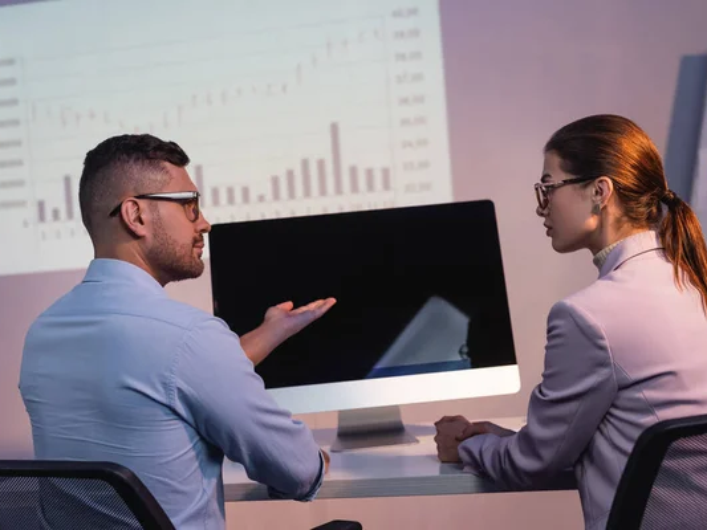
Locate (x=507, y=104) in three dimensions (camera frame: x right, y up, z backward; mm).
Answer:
(555, 582, -3301)

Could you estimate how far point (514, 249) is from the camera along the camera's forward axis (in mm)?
3336

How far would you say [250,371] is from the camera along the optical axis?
1430mm

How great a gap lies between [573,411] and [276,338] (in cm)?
76

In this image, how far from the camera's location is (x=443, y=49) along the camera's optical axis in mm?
3307

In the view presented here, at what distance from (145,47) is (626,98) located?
5.79 ft

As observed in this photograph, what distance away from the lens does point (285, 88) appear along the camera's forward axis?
335 centimetres

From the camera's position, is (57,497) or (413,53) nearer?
(57,497)

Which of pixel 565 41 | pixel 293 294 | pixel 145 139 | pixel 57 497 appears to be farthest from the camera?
pixel 565 41

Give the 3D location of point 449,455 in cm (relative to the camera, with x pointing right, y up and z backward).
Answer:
(20, -40, -192)

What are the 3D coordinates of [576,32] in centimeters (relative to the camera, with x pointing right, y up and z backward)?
(79, 83, -325)

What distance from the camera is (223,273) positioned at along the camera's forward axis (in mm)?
2239

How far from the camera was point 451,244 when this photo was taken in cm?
224

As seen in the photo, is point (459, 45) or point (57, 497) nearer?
point (57, 497)

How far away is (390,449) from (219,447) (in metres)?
0.73

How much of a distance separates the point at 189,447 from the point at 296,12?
225cm

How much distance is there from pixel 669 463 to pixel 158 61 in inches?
107

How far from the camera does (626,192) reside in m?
1.70

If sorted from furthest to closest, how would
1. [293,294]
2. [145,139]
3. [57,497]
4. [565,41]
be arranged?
[565,41]
[293,294]
[145,139]
[57,497]

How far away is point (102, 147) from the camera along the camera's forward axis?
1.63 meters

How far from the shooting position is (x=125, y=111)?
3.43 metres

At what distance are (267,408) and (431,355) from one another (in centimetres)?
83

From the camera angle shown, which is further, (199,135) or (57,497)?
(199,135)
